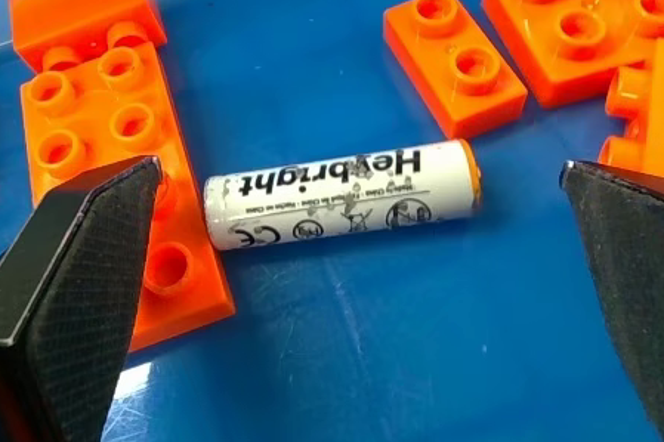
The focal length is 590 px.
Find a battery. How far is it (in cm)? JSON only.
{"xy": [340, 194], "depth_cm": 11.4}
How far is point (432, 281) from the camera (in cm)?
11.4
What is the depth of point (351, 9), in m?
0.151
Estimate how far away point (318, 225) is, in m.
0.115
